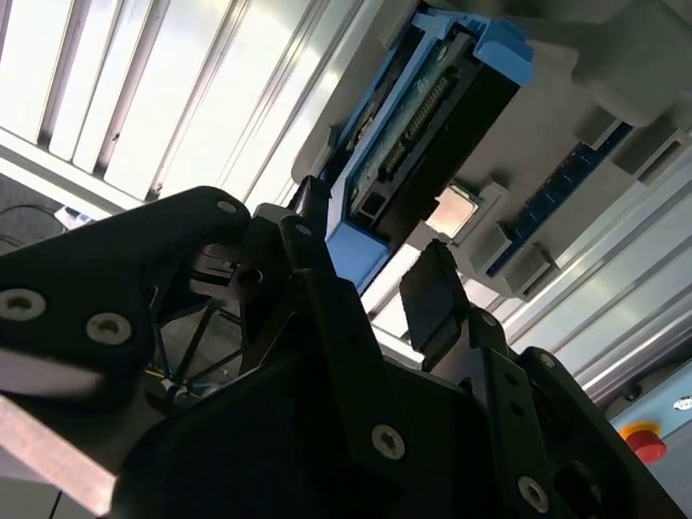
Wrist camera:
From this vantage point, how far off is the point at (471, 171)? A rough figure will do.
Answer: ~29 cm.
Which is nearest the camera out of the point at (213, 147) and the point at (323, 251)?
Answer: The point at (323, 251).
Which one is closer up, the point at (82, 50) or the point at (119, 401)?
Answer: The point at (119, 401).
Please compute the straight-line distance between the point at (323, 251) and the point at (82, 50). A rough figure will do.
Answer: ~26 cm.
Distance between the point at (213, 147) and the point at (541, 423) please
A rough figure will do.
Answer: ~27 cm.
